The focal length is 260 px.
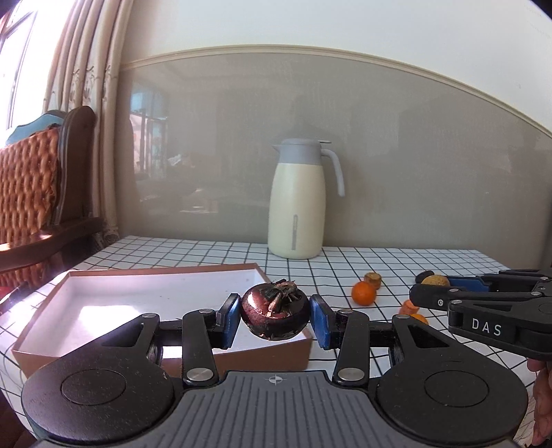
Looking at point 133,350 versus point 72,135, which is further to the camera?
point 72,135

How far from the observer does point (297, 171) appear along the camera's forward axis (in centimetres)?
54.0

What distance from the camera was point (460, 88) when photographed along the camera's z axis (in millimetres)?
578

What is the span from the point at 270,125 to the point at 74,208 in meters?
0.591

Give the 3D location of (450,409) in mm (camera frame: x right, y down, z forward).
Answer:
(41, 40, 39)

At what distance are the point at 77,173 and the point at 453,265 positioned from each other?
1.051m

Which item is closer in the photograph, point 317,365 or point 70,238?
point 317,365

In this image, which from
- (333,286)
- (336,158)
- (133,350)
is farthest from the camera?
(336,158)

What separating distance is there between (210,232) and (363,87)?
1.972ft

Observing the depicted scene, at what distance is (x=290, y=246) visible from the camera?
22.52 inches

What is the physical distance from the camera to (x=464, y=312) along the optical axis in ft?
0.364

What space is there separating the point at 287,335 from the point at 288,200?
0.445 meters

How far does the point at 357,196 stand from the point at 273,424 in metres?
0.694

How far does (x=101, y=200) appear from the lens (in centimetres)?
64.6

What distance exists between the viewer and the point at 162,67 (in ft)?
1.933

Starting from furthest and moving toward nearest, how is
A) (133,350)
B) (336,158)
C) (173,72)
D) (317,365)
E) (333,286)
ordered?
(173,72)
(336,158)
(333,286)
(317,365)
(133,350)

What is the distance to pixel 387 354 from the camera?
273 mm

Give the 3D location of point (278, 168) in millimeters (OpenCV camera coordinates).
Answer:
(6, -158, 568)

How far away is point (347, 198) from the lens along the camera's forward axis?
0.684m

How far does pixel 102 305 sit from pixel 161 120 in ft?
1.784

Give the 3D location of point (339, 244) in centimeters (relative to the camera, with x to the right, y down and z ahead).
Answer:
(18.1, 1.9, 71.7)

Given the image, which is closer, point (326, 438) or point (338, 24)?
point (326, 438)

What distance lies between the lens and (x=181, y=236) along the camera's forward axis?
2.357ft
